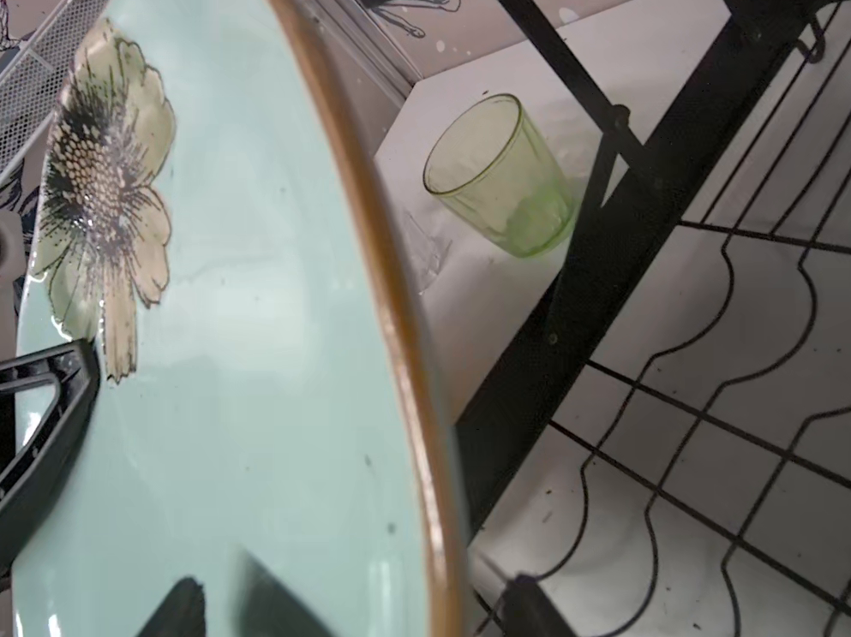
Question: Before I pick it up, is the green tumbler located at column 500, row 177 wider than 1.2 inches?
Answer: yes

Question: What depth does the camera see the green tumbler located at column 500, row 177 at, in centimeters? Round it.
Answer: 37 centimeters

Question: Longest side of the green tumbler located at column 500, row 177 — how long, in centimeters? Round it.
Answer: 11 centimeters

